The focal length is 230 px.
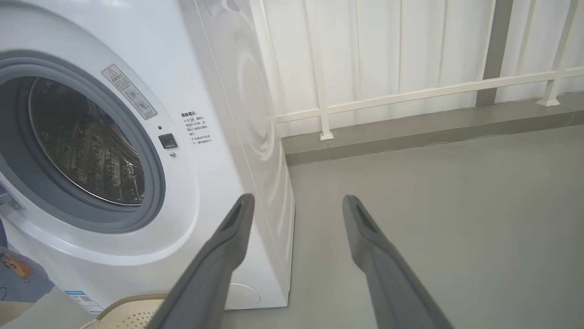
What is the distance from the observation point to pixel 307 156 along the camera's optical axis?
1202 mm

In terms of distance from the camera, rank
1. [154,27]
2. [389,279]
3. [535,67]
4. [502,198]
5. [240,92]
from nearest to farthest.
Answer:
[389,279] → [154,27] → [240,92] → [502,198] → [535,67]

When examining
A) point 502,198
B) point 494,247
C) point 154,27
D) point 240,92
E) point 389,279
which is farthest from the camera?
point 502,198

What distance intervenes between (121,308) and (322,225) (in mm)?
602

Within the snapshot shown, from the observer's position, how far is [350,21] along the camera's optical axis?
1.04 meters

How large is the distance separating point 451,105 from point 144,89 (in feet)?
4.96

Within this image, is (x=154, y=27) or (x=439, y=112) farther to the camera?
(x=439, y=112)

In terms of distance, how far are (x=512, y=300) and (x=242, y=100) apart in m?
0.72

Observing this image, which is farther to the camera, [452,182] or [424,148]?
[424,148]

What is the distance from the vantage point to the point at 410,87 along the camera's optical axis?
3.823 ft

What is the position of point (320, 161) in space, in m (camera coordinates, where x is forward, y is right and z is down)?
(1.209, 0.163, -0.113)

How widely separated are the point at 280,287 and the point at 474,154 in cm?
104.6

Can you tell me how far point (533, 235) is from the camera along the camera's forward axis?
1.931ft

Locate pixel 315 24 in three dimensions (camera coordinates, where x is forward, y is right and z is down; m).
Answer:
(1.004, 0.118, -0.715)

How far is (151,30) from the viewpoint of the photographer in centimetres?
25.8

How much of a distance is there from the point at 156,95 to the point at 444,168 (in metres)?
1.06

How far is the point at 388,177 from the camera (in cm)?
96.8

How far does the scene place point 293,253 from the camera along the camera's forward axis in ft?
2.34

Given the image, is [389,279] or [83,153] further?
[83,153]

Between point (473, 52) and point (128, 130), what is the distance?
4.801 ft

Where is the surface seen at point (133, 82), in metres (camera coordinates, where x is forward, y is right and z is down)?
(0.306, -0.216, -0.137)

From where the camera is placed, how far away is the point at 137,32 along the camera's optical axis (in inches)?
10.22

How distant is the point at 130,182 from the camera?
24.80 inches
